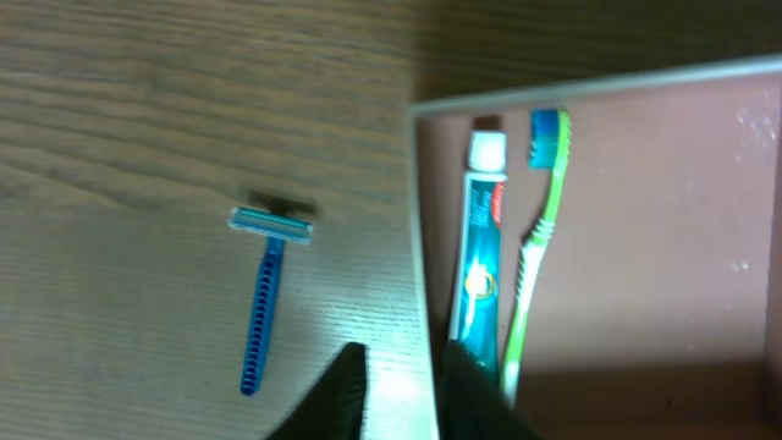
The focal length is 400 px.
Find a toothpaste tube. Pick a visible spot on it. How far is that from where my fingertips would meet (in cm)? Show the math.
Where the fingertips would meet: pixel (390, 361), depth ≈ 9.5 cm
Toothpaste tube: pixel (477, 295), depth ≈ 20.7 cm
Forward = object depth − fingertip depth = 20.7 − 9.5 = 11.2 cm
Right of the fingertips ≈ 4.4 cm
Down from the fingertips ≈ 0.5 cm
Straight-line distance = √(forward² + right² + down²) = √(11.2² + 4.4² + 0.5²) = 12.0 cm
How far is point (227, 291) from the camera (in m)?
0.235
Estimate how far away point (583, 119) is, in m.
0.201
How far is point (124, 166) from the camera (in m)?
0.224
